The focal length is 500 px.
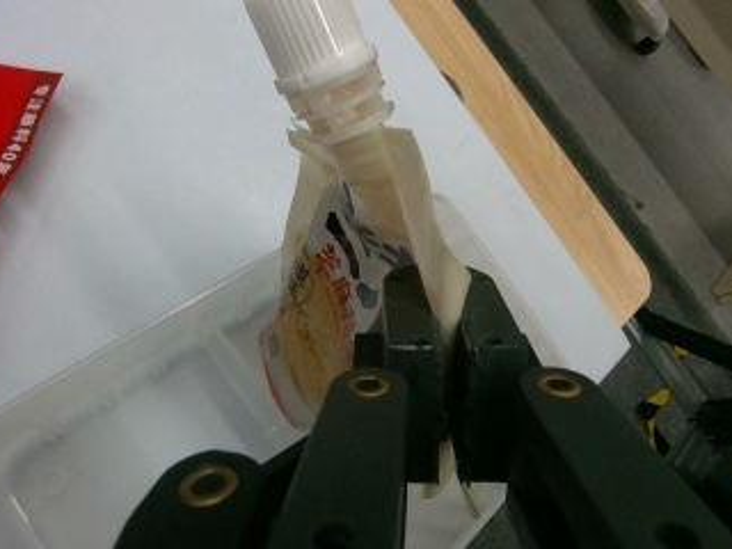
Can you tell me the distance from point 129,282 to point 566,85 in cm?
145.5

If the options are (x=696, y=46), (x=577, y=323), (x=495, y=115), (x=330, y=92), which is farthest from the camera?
(x=696, y=46)

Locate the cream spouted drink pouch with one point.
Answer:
[346,287]

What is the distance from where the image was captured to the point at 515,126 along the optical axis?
0.434 meters

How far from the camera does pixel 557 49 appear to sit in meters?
1.450

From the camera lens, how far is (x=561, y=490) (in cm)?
5.4

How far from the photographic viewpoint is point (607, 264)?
420 mm

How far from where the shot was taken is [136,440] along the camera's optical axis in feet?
0.802

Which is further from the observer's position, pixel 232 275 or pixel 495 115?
pixel 495 115

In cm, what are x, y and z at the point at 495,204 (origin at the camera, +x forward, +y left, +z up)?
(36.9, -9.7, 5.2)

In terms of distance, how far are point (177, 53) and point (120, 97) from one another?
4.9 centimetres

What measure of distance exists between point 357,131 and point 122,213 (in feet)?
0.746

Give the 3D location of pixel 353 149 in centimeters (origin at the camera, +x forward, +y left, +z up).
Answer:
(9.2, 0.2, 2.3)

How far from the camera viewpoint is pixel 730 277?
134.0cm

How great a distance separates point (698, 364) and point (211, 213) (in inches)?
53.80

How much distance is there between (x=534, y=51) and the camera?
1.413m

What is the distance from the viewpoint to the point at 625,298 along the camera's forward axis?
1.359ft
